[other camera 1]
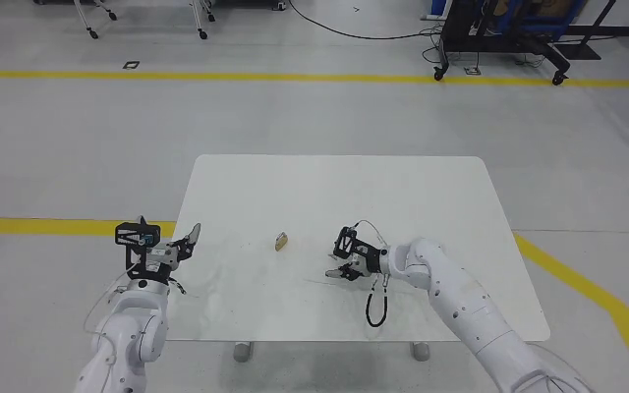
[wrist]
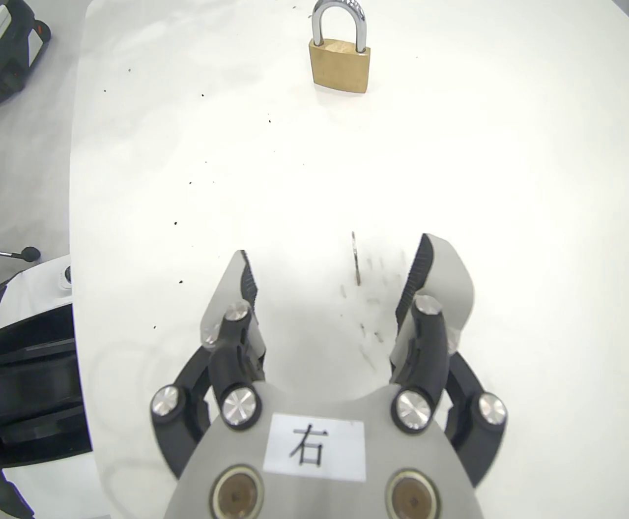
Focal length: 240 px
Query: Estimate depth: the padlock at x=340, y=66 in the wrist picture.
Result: 169 millimetres
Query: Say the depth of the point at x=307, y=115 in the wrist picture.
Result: 180 millimetres
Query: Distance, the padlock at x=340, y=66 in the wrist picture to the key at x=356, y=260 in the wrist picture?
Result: 143 millimetres
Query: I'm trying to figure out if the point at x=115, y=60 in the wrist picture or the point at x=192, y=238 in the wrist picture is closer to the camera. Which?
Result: The point at x=192, y=238 in the wrist picture
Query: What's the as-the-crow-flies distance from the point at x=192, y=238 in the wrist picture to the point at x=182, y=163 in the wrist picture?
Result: 65 millimetres
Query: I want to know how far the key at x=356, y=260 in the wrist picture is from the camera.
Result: 145 millimetres
